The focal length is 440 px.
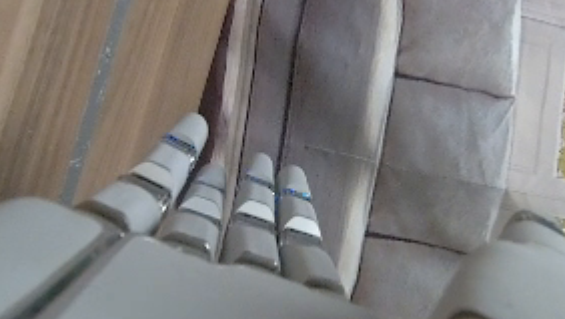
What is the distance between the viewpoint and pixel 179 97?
0.447 metres

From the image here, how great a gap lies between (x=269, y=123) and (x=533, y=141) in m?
0.312

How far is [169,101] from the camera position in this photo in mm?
423

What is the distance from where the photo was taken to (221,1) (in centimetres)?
49.6

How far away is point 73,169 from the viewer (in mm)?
283

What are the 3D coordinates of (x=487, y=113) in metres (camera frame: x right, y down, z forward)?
(0.241, -0.050, 0.492)

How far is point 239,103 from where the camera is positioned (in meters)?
0.535

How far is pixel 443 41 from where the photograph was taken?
50.3 centimetres

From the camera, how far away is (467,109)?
1.619 feet

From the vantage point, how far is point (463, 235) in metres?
0.514

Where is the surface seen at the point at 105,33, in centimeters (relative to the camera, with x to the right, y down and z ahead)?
(-10.0, -6.8, 27.5)

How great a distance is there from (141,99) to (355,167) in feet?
0.875

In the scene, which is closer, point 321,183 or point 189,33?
point 189,33

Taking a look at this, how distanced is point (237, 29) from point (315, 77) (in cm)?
10.5

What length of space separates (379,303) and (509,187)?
0.203m

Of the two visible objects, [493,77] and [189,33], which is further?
[493,77]

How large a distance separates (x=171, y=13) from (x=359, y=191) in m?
0.285

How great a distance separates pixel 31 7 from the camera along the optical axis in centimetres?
20.7

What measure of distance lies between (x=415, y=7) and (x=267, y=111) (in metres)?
0.208

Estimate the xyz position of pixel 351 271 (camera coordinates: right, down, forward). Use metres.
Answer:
(0.088, 0.128, 0.541)
